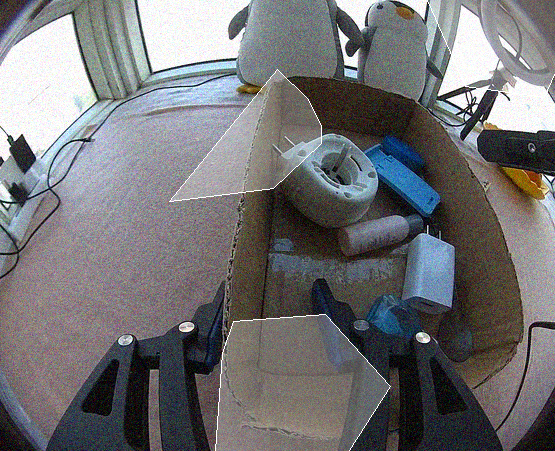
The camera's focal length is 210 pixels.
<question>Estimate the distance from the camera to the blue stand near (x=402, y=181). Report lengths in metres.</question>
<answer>approximately 0.152 m</answer>
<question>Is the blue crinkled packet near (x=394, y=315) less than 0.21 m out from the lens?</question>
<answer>yes</answer>
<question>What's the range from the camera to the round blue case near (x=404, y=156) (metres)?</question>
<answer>approximately 0.164 m</answer>
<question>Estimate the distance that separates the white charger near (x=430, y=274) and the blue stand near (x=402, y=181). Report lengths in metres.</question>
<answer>approximately 0.084 m</answer>
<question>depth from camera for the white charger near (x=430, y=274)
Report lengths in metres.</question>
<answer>approximately 0.105 m</answer>
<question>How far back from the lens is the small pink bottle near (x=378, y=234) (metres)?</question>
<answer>approximately 0.130 m</answer>
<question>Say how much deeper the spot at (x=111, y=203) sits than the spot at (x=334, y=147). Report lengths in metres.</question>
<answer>approximately 0.048 m</answer>
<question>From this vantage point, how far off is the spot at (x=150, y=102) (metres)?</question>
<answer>approximately 0.313 m</answer>
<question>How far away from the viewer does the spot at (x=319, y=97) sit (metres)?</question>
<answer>approximately 0.197 m</answer>
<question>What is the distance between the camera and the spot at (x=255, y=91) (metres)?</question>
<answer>approximately 0.291 m</answer>
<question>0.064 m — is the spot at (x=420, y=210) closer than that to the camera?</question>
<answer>no</answer>
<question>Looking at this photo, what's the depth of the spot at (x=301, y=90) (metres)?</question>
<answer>approximately 0.192 m</answer>
